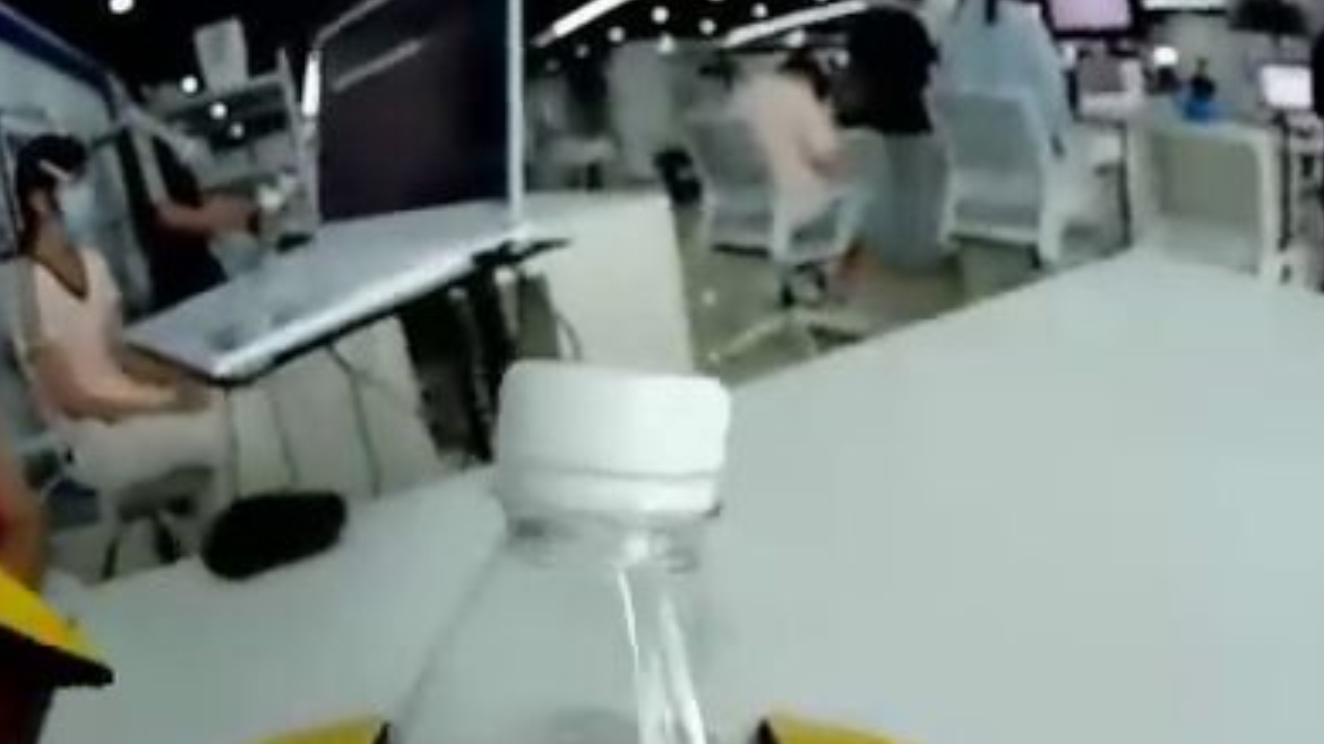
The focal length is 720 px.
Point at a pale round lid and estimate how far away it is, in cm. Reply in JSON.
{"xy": [592, 436], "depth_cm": 9.0}
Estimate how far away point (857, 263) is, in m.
2.735
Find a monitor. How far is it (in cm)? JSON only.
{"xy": [415, 96], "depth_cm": 55.6}
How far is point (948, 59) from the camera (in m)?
2.187
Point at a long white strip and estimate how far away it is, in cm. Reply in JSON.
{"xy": [592, 11], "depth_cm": 427.2}
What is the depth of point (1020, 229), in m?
1.868
